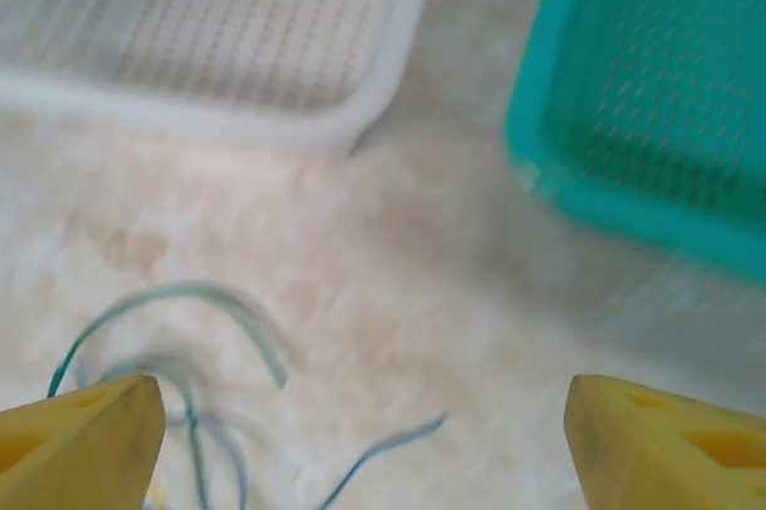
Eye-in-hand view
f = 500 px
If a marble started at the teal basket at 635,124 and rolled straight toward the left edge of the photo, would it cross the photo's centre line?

yes

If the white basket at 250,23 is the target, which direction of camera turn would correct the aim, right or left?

left

